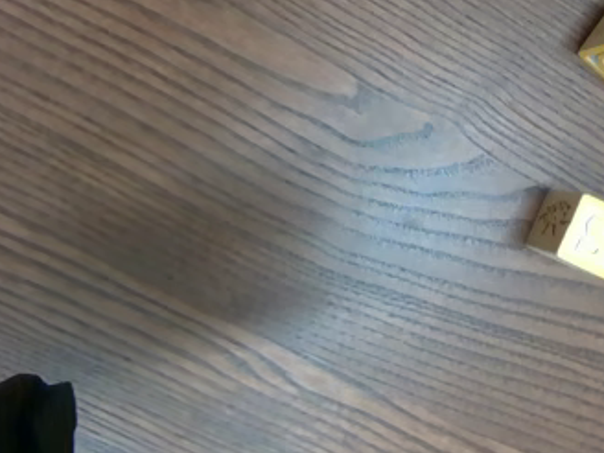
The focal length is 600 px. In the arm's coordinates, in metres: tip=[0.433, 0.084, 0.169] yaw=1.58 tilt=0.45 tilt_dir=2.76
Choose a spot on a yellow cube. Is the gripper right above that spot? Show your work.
Yellow cube: pixel (584, 232)
Spot straight below the gripper: (272, 259)
Error right in the image ≈ 0.132 m
Error up in the image ≈ 0.014 m
Image right, in the arm's axes = (cos(yaw), sin(yaw)) = (cos(1.58), sin(1.58)) = (-0.009, 1.000)
Image up, in the arm's axes = (-sin(yaw), cos(yaw)) = (-1.000, -0.009)
Move = error right · image right + error up · image up = 0.132 · (-0.009, 1.000) + 0.014 · (-1.000, -0.009) = (-0.015, 0.132) m
Goal = tip + move = (0.433, 0.084) + (-0.015, 0.132) = (0.418, 0.216) m
Length of the move = √((-0.015)² + 0.132²) = 0.133 m
Lined up (within 0.02 m)? 0.133 ≥ 0.02, so no
